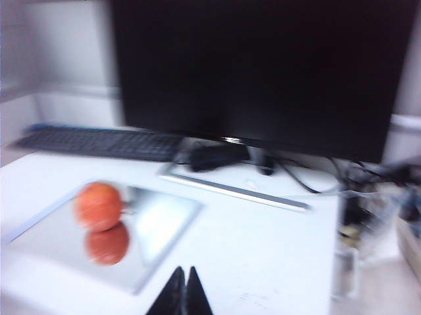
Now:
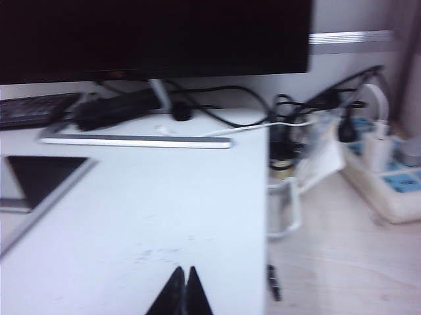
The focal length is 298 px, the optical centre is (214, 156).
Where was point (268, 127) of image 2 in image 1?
[339, 196]
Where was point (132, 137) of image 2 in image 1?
[228, 187]
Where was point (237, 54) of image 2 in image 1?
[323, 140]
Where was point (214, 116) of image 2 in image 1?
[293, 176]
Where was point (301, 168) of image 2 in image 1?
[365, 240]
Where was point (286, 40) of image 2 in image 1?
[367, 138]
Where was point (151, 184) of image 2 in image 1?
[245, 236]
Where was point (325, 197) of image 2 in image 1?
[382, 269]
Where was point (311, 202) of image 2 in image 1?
[369, 271]
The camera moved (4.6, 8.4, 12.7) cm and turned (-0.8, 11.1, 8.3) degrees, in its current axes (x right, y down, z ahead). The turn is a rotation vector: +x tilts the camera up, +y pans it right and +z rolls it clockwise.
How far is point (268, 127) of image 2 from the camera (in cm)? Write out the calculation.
Match in image 1: (339, 196)
Lens distortion: small
Without the rotation = (339, 196) rotated by (0.8, -11.1, -8.3) degrees = (279, 176)
Parallax in y = 176 - 127 = 49 px
Pixels from centre = 176 - 156 = 20 px
Depth = (focal length * move down - pixels from centre * move ahead) / parallax = (298 * 8.4 - 20 * 12.7) / 49 = (2503.2 - 254) / 49 = 2249.2 / 49 = 45.9 cm
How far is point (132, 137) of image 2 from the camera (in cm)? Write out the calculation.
Match in image 1: (228, 187)
Lens distortion: small
Without the rotation = (228, 187) rotated by (0.8, -11.1, -8.3) degrees = (174, 185)
Parallax in y = 185 - 137 = 48 px
Pixels from centre = 185 - 156 = 29 px
Depth = (focal length * move down - pixels from centre * move ahead) / parallax = (298 * 8.4 - 29 * 12.7) / 48 = (2503.2 - 368.3) / 48 = 2134.9 / 48 = 44.5 cm
